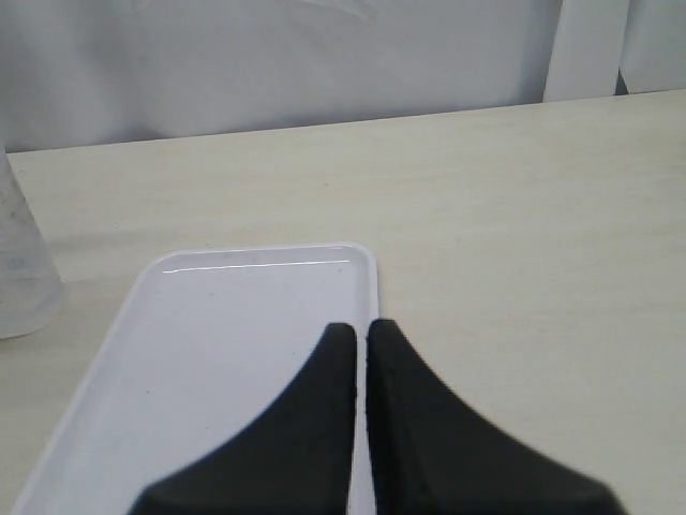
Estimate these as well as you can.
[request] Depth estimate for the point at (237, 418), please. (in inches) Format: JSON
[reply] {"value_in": 12.9}
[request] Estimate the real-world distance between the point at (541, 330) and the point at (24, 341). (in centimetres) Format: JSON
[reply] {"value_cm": 38.1}
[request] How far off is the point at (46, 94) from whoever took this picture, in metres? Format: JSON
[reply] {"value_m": 0.684}
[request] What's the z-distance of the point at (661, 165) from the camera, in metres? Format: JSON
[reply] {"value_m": 0.545}
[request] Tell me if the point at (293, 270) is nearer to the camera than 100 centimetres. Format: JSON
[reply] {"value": true}
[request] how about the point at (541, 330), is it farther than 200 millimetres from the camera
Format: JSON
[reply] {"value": true}
